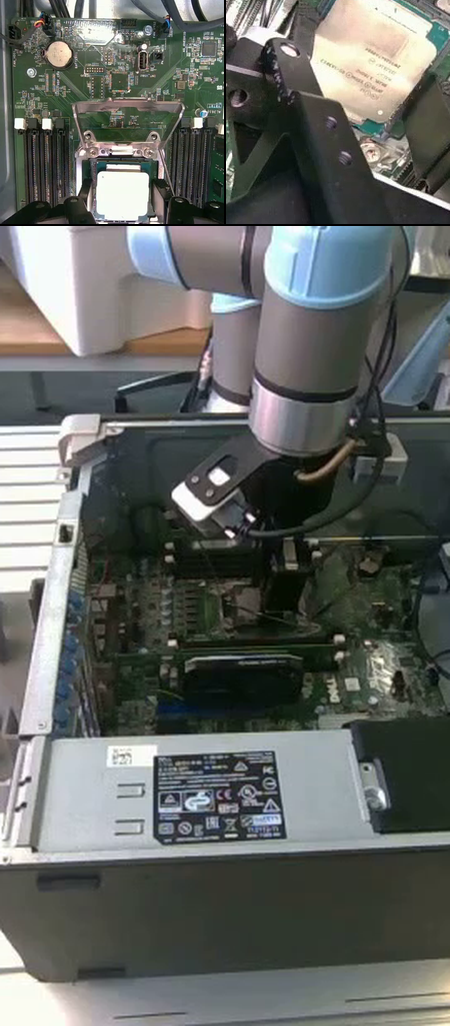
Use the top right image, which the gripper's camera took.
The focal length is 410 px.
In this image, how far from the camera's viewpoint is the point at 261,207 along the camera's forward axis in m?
0.071

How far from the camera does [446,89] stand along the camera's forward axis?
5.77 inches

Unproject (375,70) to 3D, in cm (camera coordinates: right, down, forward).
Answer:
(1.4, -1.6, 15.4)

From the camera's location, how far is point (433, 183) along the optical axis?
127 mm

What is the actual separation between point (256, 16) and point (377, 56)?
48 millimetres

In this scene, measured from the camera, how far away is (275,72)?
10.4 cm

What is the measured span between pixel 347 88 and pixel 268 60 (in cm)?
5.2

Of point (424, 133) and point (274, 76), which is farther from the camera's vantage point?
point (424, 133)

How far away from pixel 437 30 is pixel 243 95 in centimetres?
7.7

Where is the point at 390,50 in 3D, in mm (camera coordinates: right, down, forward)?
(20, -23, 150)

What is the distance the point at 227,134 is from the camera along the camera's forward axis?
17.7cm

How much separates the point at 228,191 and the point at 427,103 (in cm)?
10.3

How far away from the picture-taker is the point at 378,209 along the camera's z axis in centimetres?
7.4

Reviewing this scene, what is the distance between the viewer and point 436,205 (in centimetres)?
9.5

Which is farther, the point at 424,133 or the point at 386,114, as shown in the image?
the point at 386,114

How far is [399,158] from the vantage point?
0.181m

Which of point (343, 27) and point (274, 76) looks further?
point (343, 27)

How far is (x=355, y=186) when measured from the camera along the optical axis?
0.076 meters

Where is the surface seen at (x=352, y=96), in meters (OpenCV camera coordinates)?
(0.006, -0.006, 0.159)

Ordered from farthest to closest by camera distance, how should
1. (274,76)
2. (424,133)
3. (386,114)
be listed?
(386,114), (424,133), (274,76)

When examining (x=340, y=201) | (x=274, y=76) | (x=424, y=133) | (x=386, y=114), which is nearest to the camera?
(x=340, y=201)

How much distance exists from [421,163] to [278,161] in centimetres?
6.0
